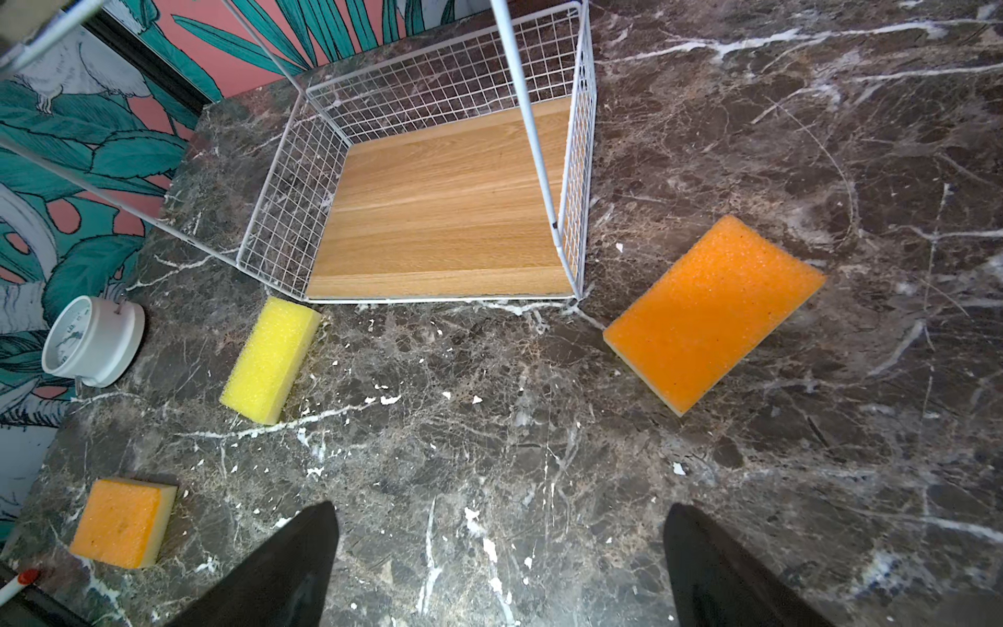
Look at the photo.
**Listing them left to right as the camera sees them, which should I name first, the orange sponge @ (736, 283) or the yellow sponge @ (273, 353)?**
The yellow sponge.

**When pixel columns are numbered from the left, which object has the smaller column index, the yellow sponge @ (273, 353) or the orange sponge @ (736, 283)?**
The yellow sponge.

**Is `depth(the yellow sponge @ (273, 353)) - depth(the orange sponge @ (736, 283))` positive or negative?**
Positive.

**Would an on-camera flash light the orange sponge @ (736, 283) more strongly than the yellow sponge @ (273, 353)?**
Yes.

